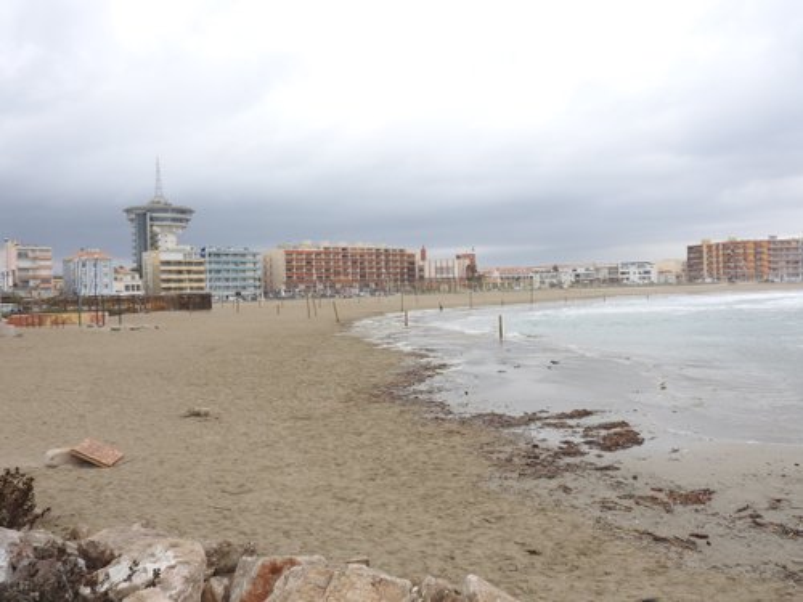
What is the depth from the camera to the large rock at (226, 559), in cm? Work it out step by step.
Edge pixels: (205, 553), (252, 553)
Actual size across the view ≈ 33.4 cm
Apparent size = 252 − 205 = 47 px
Focal length ≈ 630 px
Depth = focal length × actual size ÷ apparent size = 630 × 33.4 ÷ 47 = 447.7 cm
